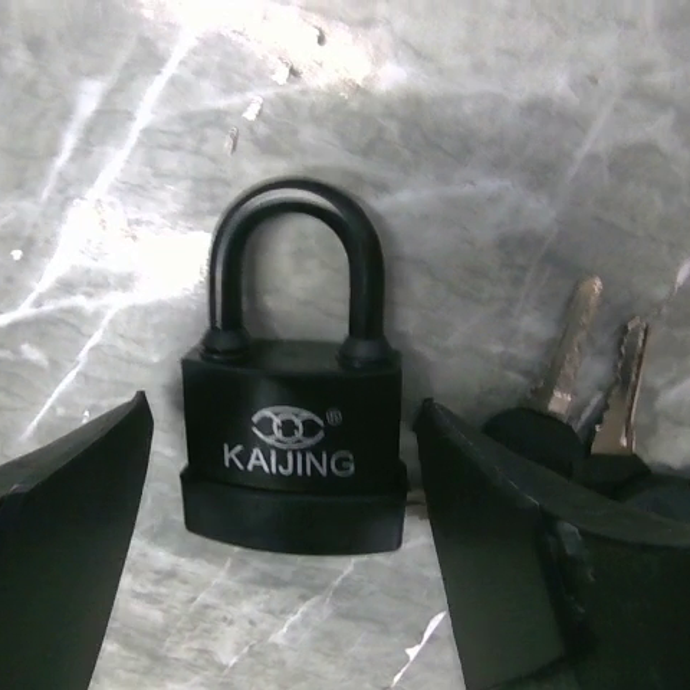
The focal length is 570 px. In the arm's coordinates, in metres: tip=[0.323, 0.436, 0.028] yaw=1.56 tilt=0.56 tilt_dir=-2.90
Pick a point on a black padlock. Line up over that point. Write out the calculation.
Black padlock: pixel (293, 470)
Going straight down, the gripper lands at: (282, 412)
Gap right in the picture ≈ 0.006 m
Gap up in the picture ≈ -0.007 m
Picture right, in the arm's axes = (cos(yaw), sin(yaw)) = (cos(1.56), sin(1.56)) = (0.011, 1.000)
Picture up, in the arm's axes = (-sin(yaw), cos(yaw)) = (-1.000, 0.011)
Move = gap right × picture right + gap up × picture up = 0.006 × (0.011, 1.000) + (-0.007) × (-1.000, 0.011) = (0.007, 0.006) m
New position = tip + move = (0.323, 0.436) + (0.007, 0.006) = (0.330, 0.442) m
Length of the move = √(0.007² + 0.006²) = 0.009 m
Lined up before the move (within 0.02 m)? 0.009 < 0.02, so yes
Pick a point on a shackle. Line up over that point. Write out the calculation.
Shackle: pixel (286, 194)
Going straight down, the gripper lands at: (282, 412)
Gap right in the picture ≈ 0.002 m
Gap up in the picture ≈ 0.055 m
Picture right, in the arm's axes = (cos(yaw), sin(yaw)) = (cos(1.56), sin(1.56)) = (0.011, 1.000)
Picture up, in the arm's axes = (-sin(yaw), cos(yaw)) = (-1.000, 0.011)
Move = gap right × picture right + gap up × picture up = 0.002 × (0.011, 1.000) + 0.055 × (-1.000, 0.011) = (-0.055, 0.003) m
New position = tip + move = (0.323, 0.436) + (-0.055, 0.003) = (0.268, 0.439) m
Length of the move = √((-0.055)² + 0.003²) = 0.055 m
Lined up before the move (within 0.02 m)? 0.055 ≥ 0.02, so no
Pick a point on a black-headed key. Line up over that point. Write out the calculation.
Black-headed key: pixel (536, 430)
Going straight down, the gripper lands at: (282, 412)
Gap right in the picture ≈ 0.065 m
Gap up in the picture ≈ -0.002 m
Picture right, in the arm's axes = (cos(yaw), sin(yaw)) = (cos(1.56), sin(1.56)) = (0.011, 1.000)
Picture up, in the arm's axes = (-sin(yaw), cos(yaw)) = (-1.000, 0.011)
Move = gap right × picture right + gap up × picture up = 0.065 × (0.011, 1.000) + (-0.002) × (-1.000, 0.011) = (0.003, 0.065) m
New position = tip + move = (0.323, 0.436) + (0.003, 0.065) = (0.326, 0.501) m
Length of the move = √(0.003² + 0.065²) = 0.065 m
Lined up before the move (within 0.02 m)? 0.065 ≥ 0.02, so no
